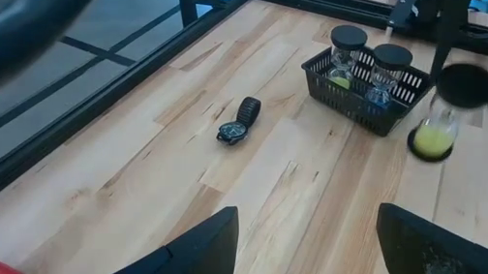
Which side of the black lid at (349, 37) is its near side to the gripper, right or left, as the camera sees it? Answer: Left
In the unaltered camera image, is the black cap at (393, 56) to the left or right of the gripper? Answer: Right
